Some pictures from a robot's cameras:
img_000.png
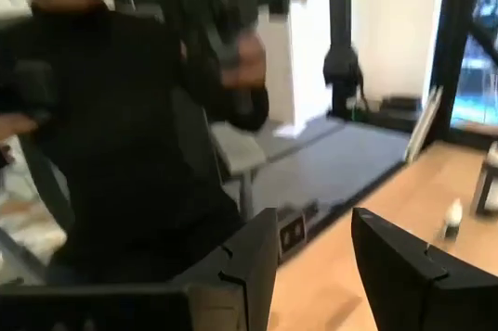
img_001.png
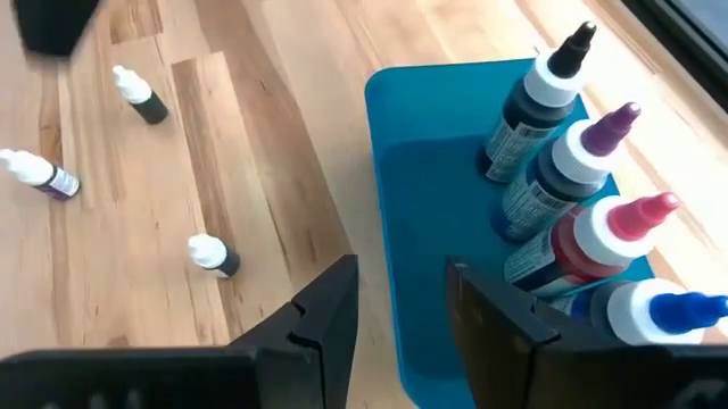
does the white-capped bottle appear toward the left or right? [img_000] right
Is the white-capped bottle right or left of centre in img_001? left
